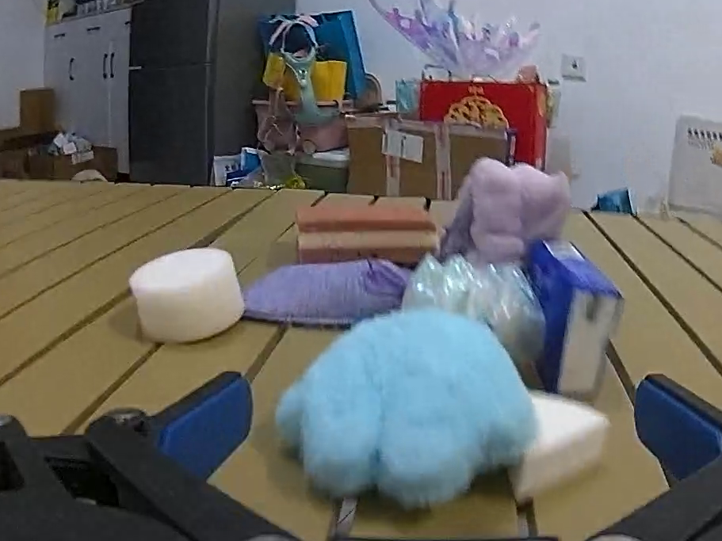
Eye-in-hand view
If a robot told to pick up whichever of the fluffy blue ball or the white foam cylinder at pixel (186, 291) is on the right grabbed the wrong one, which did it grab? The white foam cylinder.
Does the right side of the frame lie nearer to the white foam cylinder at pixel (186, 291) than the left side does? No.
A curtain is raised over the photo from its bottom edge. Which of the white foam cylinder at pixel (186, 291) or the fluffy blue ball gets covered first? The fluffy blue ball.
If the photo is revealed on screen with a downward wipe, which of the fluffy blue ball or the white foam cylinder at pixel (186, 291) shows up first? The white foam cylinder.
